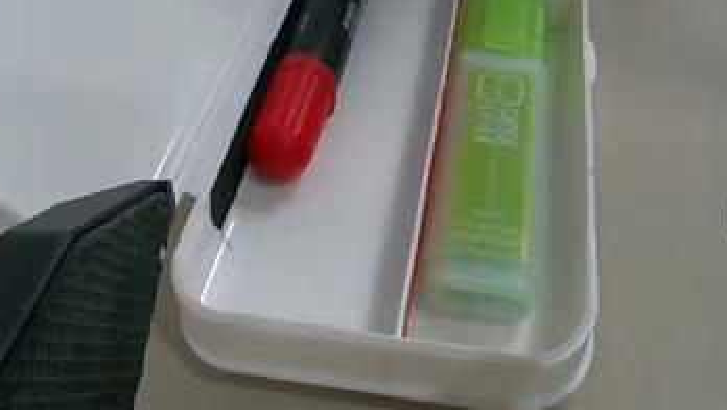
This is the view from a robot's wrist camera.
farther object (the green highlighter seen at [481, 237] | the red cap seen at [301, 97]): the red cap
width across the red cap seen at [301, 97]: 1.6 centimeters
